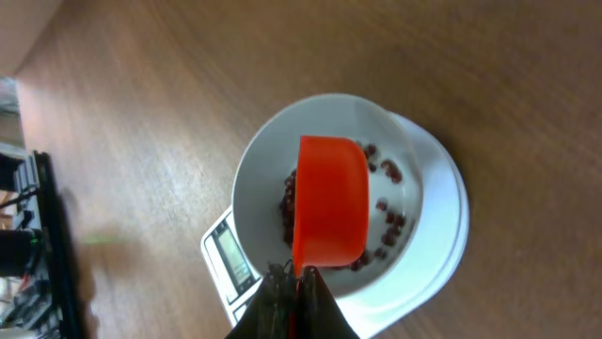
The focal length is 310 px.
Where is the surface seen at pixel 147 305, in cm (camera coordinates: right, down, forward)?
(-16.9, 15.3, 33.8)

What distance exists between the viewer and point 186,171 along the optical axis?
36.0 cm

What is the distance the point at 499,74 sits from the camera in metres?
0.225

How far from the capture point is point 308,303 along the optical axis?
0.223ft

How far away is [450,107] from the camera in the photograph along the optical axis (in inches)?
9.29

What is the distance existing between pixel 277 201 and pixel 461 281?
0.137 metres

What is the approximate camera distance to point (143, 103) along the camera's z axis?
439 millimetres

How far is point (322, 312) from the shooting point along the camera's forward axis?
65 millimetres

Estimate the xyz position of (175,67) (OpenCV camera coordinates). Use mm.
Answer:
(-171, -141, 423)

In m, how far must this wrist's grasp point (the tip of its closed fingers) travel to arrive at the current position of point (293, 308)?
0.027

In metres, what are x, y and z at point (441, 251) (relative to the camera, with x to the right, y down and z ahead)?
(0.085, 0.049, 0.181)

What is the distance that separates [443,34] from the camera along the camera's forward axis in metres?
0.253

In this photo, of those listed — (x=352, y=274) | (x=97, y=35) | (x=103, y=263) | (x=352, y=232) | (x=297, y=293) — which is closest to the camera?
(x=297, y=293)

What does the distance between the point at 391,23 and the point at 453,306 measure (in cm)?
23.9

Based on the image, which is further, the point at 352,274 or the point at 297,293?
the point at 352,274

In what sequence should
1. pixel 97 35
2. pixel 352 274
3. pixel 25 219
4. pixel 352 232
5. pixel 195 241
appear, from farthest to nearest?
pixel 97 35 > pixel 25 219 > pixel 195 241 > pixel 352 274 > pixel 352 232

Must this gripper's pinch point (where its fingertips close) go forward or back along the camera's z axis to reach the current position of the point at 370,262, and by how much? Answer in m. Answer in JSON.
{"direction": "forward", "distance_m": 0.091}

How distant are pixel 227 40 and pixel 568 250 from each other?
1.265ft

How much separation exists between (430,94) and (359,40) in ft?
0.296

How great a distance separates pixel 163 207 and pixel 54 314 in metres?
0.201

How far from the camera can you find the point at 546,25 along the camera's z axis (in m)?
0.218

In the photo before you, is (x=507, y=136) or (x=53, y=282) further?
(x=53, y=282)

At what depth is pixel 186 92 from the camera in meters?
0.396

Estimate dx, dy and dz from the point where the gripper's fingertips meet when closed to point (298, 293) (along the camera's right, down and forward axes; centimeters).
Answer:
(0.0, -0.5, -2.1)

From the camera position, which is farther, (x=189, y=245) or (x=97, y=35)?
(x=97, y=35)

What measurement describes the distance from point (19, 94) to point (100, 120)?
0.388 m

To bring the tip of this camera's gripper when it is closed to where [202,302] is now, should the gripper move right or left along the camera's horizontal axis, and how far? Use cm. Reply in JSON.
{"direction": "left", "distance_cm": 9.5}
